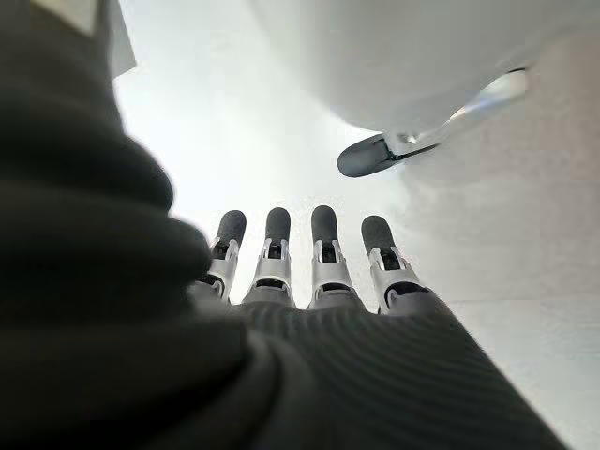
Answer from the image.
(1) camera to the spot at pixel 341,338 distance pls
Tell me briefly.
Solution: Around 63 millimeters.
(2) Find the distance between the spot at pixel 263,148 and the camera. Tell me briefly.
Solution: Around 618 millimeters.
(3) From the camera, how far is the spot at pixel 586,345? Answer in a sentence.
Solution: It's 418 millimeters away.
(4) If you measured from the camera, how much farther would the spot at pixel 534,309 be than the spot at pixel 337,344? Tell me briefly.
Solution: by 382 millimeters
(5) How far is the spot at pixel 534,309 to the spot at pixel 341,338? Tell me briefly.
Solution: Around 563 millimeters.
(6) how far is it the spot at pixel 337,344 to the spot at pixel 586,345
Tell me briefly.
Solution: Approximately 611 millimeters.
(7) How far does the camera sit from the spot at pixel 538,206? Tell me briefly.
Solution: Close to 414 millimeters.
